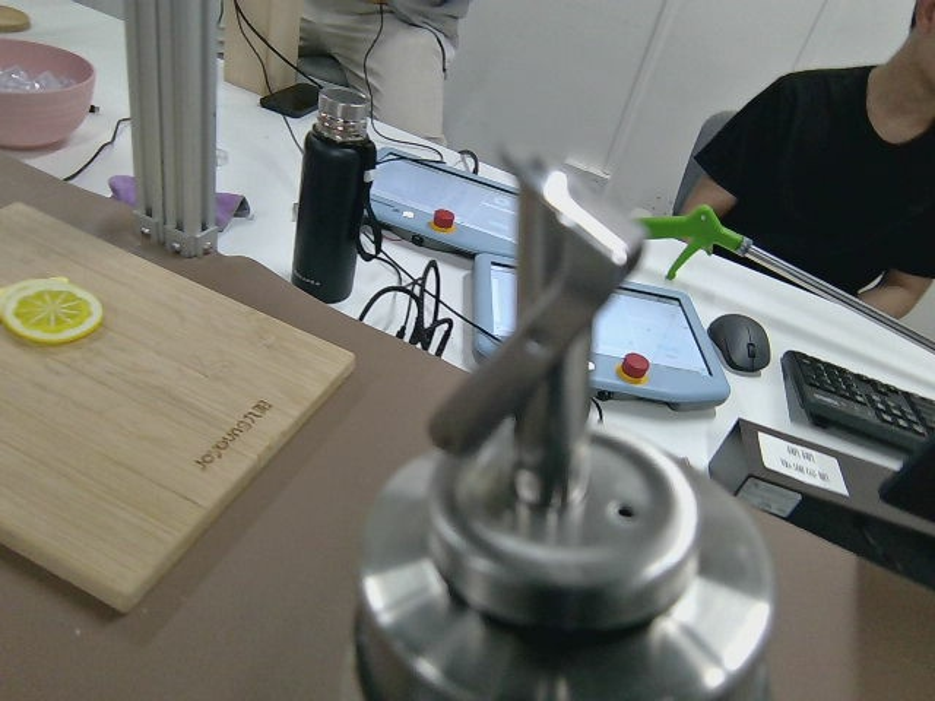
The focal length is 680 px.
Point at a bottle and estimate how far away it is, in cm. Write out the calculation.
Location: (339, 161)
Edges: (300, 190), (365, 199)
Size in pixels = sqrt((365 - 300)**2 + (199 - 190)**2) = 66 px
Real size ~ 6.7 cm
Distance = focal length * real size / size in pixels = 680 * 6.7 / 66 = 69.0 cm
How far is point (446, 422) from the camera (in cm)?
15.7
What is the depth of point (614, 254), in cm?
13.6
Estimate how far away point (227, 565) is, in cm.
37.7
